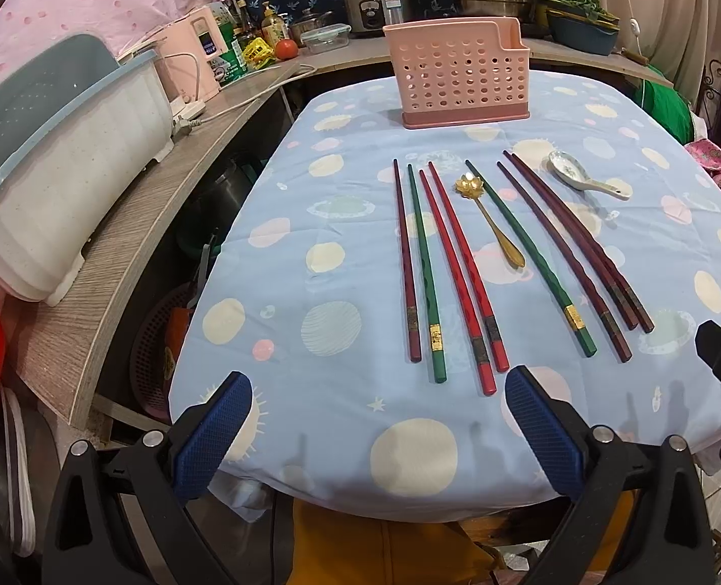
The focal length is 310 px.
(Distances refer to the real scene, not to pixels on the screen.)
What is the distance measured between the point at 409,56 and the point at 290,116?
1.630 ft

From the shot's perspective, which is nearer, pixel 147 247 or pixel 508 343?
pixel 508 343

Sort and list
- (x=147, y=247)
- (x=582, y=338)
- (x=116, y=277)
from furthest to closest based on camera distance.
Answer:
1. (x=147, y=247)
2. (x=116, y=277)
3. (x=582, y=338)

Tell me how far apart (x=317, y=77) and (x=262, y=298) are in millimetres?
673

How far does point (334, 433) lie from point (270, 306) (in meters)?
0.123

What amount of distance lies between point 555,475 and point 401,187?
294 millimetres

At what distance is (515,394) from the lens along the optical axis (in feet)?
0.326

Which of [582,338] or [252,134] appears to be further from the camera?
[252,134]

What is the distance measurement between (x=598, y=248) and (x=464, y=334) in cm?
14.5

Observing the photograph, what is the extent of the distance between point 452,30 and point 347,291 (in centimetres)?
32.6

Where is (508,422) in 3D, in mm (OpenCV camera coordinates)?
(89, 81, 163)

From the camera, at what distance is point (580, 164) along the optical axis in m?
0.263

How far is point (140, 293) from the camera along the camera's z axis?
55.3cm

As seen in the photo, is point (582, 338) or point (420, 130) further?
point (420, 130)

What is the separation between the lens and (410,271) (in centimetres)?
24.2

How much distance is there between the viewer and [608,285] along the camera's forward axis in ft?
0.609

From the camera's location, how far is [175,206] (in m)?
0.301

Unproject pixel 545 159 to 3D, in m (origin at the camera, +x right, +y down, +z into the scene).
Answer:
(0.208, -0.149, 0.283)

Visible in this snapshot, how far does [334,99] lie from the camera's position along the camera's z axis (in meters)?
0.527

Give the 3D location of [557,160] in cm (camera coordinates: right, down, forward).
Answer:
(22.0, -14.7, 27.4)

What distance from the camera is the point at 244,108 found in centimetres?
42.7

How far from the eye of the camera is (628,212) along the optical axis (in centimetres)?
21.6

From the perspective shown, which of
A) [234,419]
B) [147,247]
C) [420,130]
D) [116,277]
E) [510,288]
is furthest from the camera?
[420,130]
